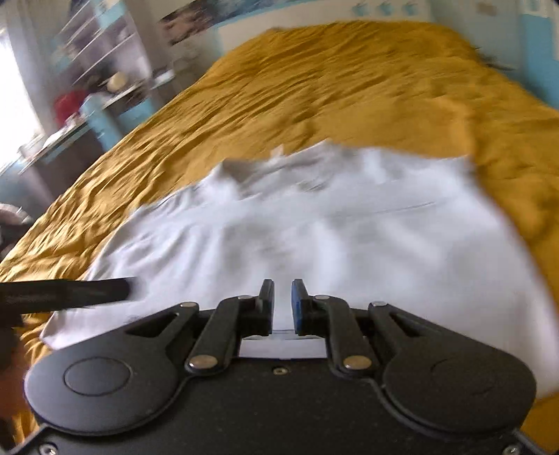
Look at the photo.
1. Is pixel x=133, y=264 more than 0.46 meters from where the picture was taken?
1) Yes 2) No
2) No
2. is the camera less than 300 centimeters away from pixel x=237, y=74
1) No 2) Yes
2) Yes
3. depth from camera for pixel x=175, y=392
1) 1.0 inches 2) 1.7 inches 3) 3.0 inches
2) 1.7 inches
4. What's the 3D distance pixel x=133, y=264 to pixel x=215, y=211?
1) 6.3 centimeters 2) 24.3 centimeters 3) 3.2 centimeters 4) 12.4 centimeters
4) 12.4 centimeters
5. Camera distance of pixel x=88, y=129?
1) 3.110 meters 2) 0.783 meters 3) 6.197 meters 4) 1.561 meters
4) 1.561 meters
